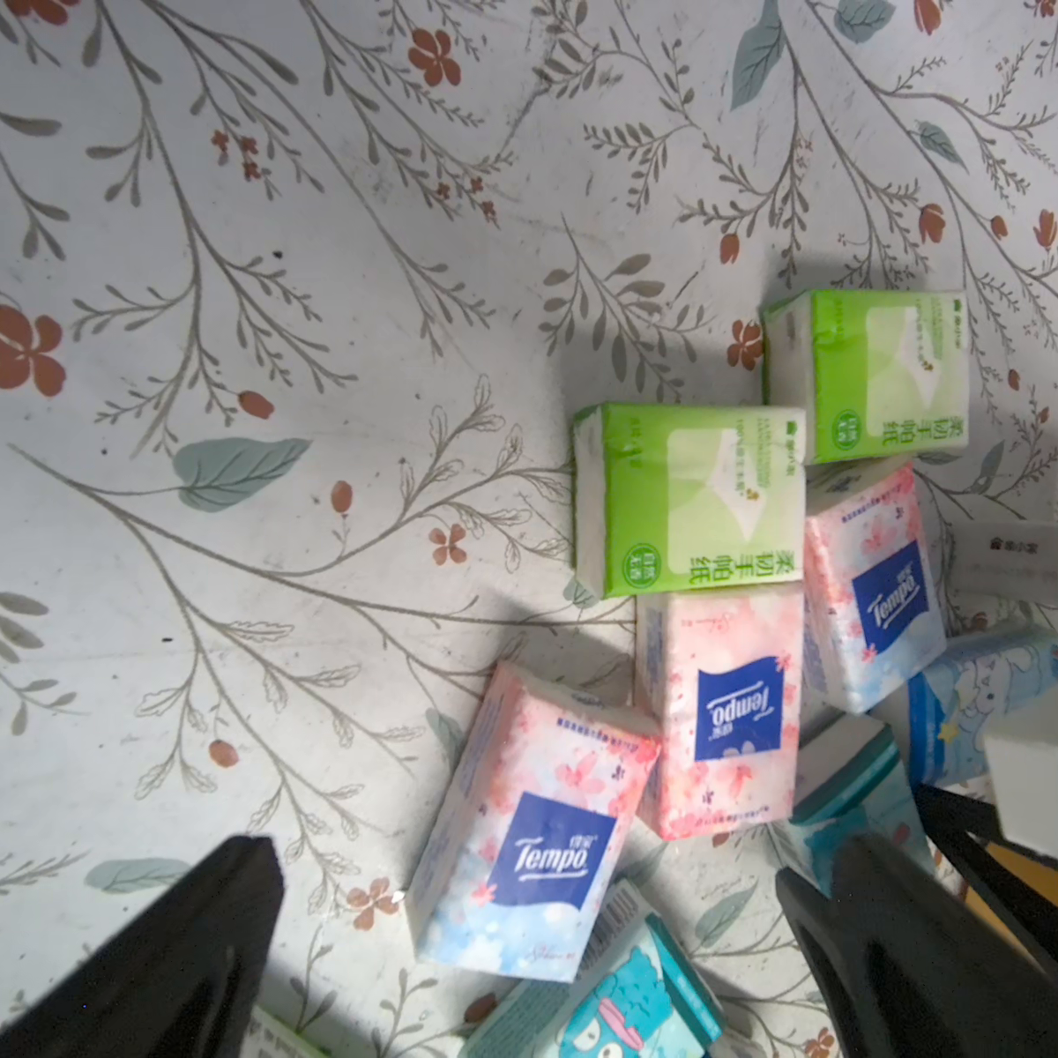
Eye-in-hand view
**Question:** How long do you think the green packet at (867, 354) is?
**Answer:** 74 millimetres.

